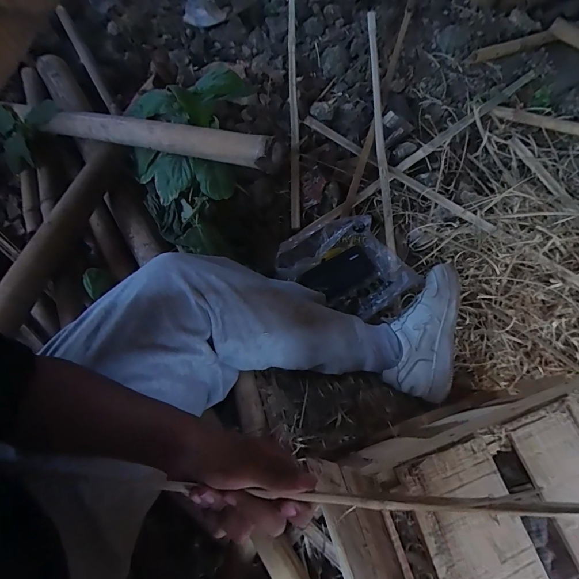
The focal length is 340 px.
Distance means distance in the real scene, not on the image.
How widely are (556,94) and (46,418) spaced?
142.9 centimetres

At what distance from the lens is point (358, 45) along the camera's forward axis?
3.376ft

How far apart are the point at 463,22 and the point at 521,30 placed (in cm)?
17.7

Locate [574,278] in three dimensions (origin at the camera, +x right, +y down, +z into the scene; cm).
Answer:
(63.0, -2.4, 74.8)

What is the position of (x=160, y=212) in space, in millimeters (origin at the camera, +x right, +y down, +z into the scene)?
(-264, -157, 691)

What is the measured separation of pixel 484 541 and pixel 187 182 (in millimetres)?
684

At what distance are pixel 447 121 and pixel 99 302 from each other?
1.011 meters

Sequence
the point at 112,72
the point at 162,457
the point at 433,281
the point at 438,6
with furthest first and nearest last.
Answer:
the point at 438,6, the point at 112,72, the point at 433,281, the point at 162,457

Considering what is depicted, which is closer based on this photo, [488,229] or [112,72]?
[488,229]

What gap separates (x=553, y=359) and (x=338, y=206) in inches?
22.40

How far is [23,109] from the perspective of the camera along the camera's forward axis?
2.488 ft

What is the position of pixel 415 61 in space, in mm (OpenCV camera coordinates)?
(391, -709, 1050)

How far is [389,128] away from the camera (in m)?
0.939

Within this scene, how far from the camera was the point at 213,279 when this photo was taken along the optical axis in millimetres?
540

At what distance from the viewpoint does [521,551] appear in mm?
285

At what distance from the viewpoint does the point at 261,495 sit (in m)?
0.286

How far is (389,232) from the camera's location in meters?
0.819

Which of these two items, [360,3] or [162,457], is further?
[360,3]

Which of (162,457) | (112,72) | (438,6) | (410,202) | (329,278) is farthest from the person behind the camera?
(438,6)

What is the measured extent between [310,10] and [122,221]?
92.4cm

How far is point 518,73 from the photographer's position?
40.03 inches

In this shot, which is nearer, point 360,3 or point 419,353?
point 419,353

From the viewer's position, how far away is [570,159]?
0.926m
